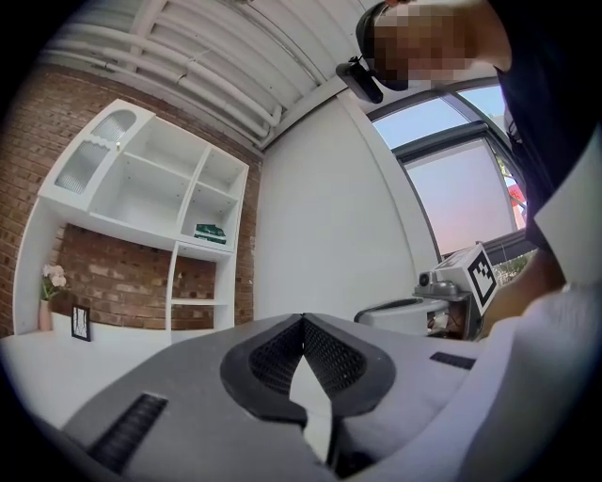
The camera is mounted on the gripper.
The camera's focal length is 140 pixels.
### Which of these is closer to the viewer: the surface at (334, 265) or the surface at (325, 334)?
surface at (325, 334)

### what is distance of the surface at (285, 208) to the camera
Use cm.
108

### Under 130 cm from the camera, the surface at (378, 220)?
Yes.

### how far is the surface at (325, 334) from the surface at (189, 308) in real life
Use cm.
101

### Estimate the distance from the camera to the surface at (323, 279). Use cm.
74

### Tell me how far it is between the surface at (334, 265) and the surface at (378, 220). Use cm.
31

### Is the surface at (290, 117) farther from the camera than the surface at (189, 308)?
Yes.

